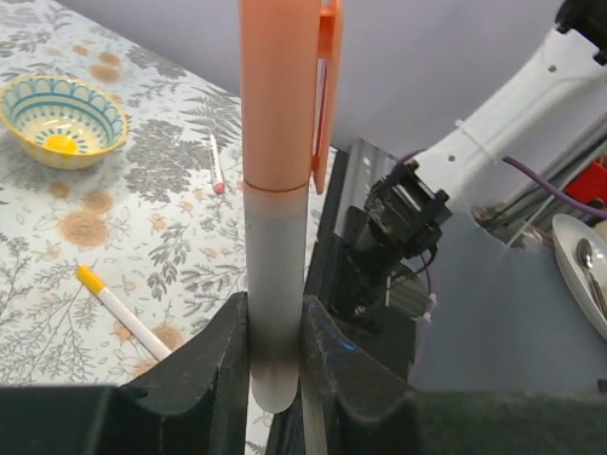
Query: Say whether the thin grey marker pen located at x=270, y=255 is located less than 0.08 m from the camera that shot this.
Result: No.
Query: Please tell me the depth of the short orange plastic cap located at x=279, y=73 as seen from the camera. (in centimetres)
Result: I'd estimate 8.5 cm.
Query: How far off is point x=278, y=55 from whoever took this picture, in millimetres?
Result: That's 83 mm.
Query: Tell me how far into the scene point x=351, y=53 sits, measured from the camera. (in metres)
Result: It's roughly 0.734 m from the lens.
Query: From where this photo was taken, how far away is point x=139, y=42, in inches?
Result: 30.1 in or so.
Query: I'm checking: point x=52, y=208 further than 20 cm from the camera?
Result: Yes.
